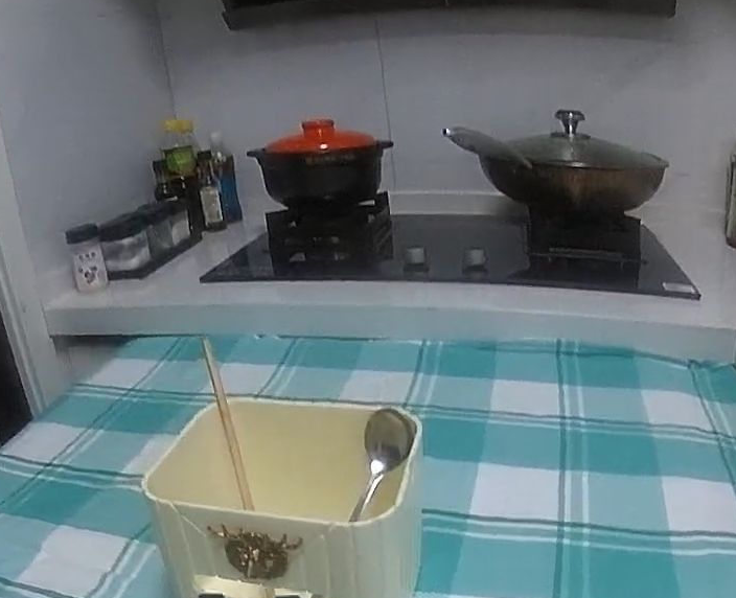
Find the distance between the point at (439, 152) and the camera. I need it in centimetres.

130.9 centimetres.

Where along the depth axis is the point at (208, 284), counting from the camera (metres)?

0.962 metres.

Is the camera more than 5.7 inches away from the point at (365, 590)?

Yes.

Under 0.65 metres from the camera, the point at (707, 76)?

No.

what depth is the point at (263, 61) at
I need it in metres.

1.312 metres.

